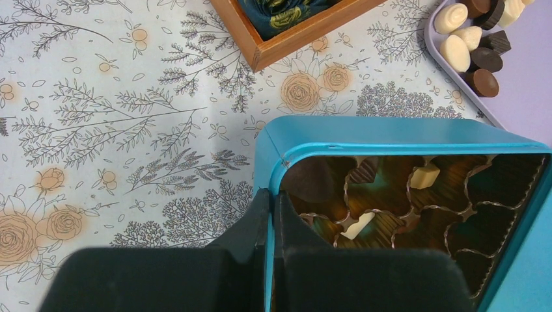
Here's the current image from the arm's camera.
whether the teal tin @ column 390, row 133 is farther from the viewer than pixel column 254, row 17
(yes/no)
no
What's the camera depth reading for the floral table @ column 130, row 97, in millimetres?
248 millimetres
Can you tell me whether pixel column 242, row 160 or pixel column 267, row 129 is closer to the camera?
pixel column 267, row 129
Camera-wise, pixel column 507, row 226 or pixel column 35, row 205, which is closer?
pixel column 507, row 226
What distance separates the floral table @ column 130, row 97 from pixel column 254, row 17, in millimetres?
130 millimetres
what is distance of pixel column 153, row 75 to the camera
(Unit: millimetres)
252 millimetres
Could you tell me how far apart pixel column 26, row 213 and the teal tin @ column 390, row 133 really are, in millimetres?
288 millimetres
how far apart pixel column 153, row 75 and pixel column 267, row 129
(Unit: millimetres)
145 millimetres
